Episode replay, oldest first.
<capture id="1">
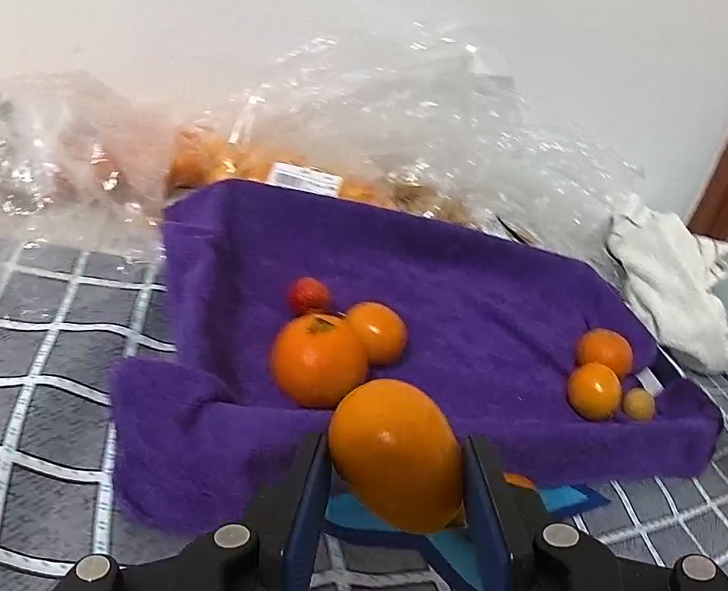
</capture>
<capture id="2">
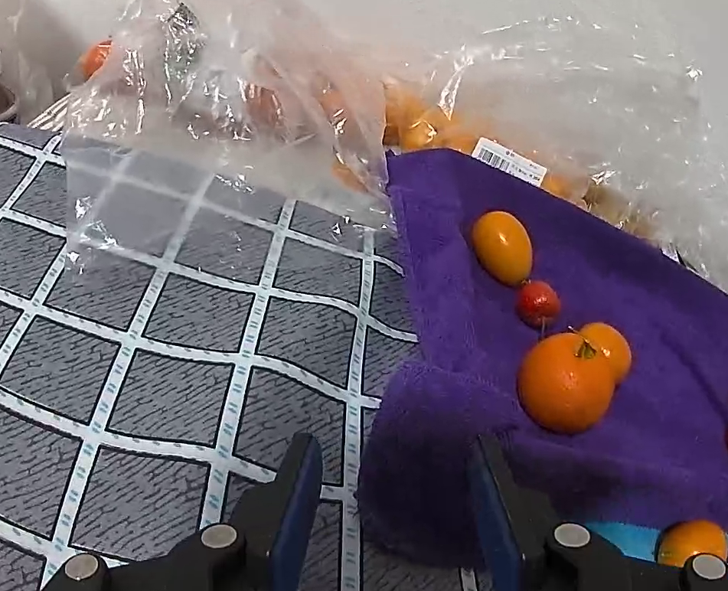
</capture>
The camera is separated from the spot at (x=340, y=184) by 24.0 cm.
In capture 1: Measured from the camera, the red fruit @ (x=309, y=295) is 24.9 cm away.
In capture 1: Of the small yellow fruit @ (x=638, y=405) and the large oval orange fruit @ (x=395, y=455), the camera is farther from the small yellow fruit.
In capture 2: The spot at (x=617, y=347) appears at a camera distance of 20.4 cm.
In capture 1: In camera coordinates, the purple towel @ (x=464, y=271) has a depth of 36.5 cm.
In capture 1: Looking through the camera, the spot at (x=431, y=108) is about 43.0 cm away.
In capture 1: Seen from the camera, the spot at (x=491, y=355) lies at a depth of 28.5 cm.
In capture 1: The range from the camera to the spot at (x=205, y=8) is 35.5 cm.
